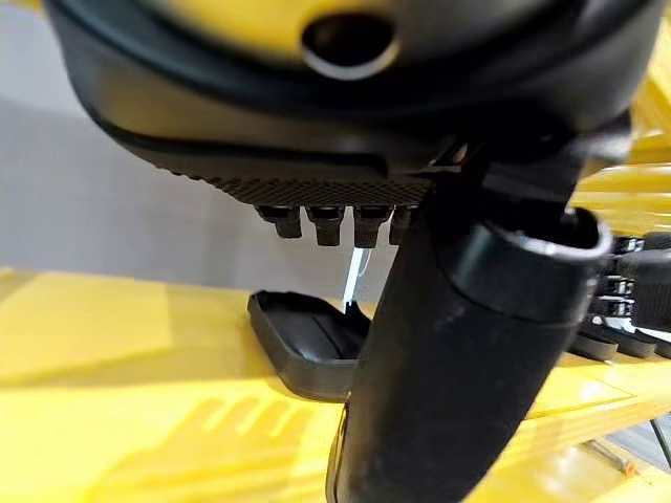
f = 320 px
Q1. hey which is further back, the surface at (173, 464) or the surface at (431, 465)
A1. the surface at (173, 464)

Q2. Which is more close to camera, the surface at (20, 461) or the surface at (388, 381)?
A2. the surface at (388, 381)

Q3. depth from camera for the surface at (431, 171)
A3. 0.065 m

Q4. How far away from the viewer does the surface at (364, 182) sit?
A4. 0.078 m

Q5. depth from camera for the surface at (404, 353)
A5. 0.071 m

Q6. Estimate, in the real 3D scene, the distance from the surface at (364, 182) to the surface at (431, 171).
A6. 0.019 m

